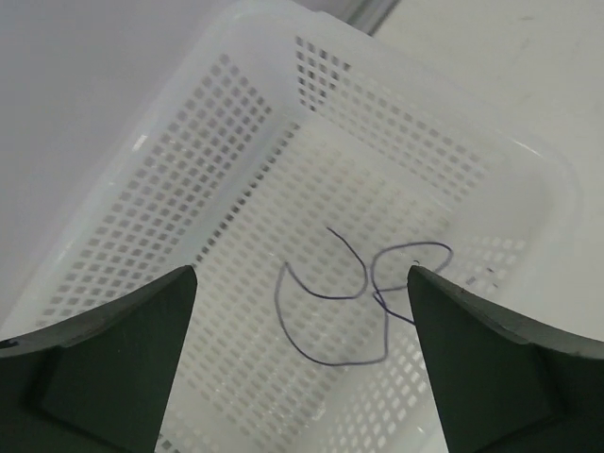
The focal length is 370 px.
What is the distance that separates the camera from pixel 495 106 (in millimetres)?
317

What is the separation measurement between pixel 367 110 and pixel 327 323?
0.584 ft

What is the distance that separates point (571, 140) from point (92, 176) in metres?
0.39

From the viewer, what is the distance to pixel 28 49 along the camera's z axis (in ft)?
0.62

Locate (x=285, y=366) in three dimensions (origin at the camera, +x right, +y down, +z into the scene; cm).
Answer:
(-0.5, 11.4, 32.6)

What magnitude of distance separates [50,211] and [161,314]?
0.20m

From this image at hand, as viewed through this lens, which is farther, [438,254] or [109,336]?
[438,254]

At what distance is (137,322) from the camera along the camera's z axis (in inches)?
3.96

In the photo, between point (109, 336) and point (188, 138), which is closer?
point (109, 336)

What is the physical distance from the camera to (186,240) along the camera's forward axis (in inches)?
13.65

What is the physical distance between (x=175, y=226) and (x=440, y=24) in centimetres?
30.7

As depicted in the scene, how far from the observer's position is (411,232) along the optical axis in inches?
12.38

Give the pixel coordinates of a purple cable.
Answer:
(330,363)

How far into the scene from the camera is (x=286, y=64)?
0.29 metres

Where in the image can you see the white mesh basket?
[236, 123]

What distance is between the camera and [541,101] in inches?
12.19

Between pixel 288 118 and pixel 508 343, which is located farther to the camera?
pixel 288 118

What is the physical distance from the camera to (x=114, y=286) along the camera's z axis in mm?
315

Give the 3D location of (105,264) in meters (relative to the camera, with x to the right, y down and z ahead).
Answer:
(-0.146, 0.021, 0.293)
